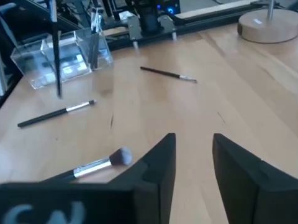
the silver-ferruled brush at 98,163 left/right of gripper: left
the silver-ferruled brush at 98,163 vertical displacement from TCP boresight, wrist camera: down: 10 cm
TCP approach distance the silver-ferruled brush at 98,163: 12 cm
